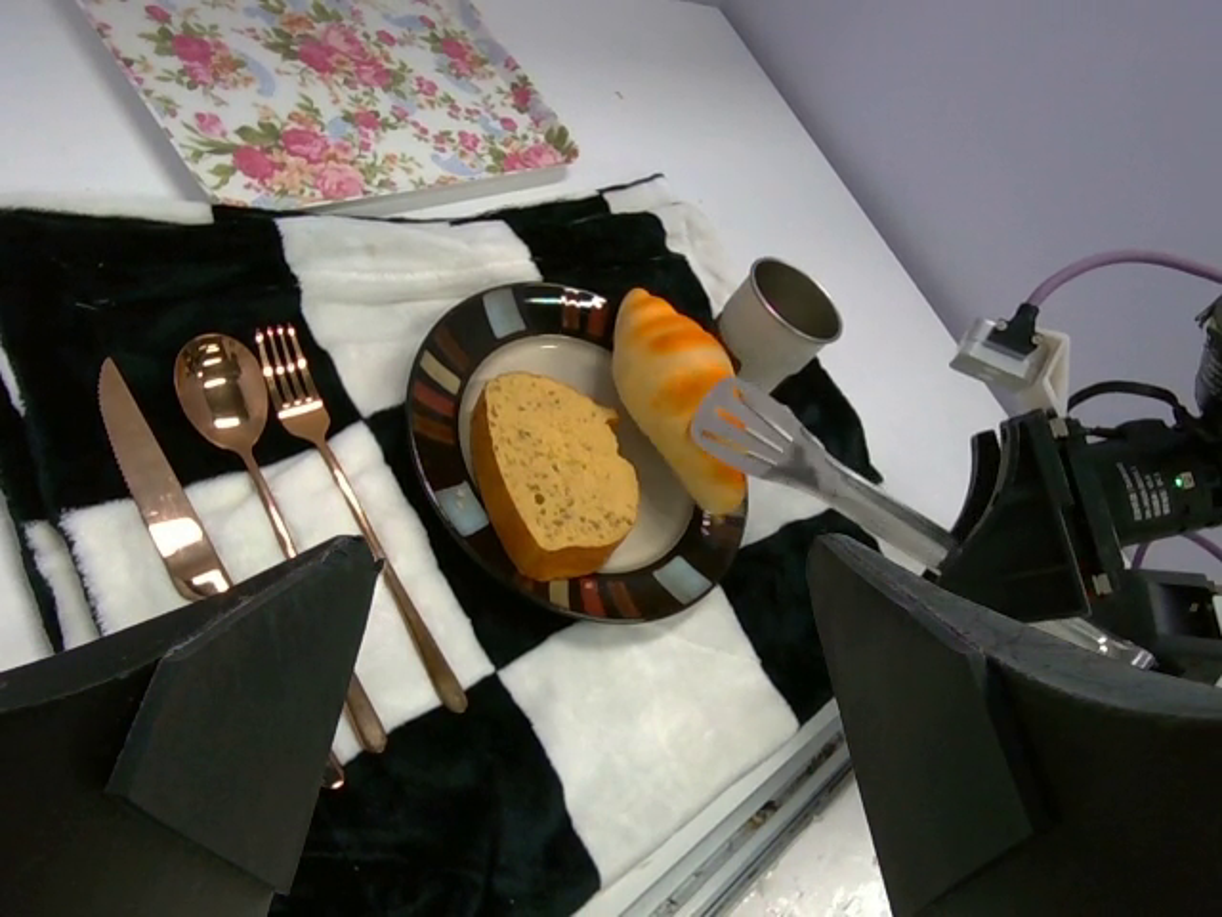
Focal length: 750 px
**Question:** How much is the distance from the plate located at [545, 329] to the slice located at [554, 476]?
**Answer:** 116 mm

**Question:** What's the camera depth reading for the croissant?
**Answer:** 427 mm

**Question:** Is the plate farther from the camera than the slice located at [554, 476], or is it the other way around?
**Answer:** the plate

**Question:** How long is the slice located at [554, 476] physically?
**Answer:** 120 mm

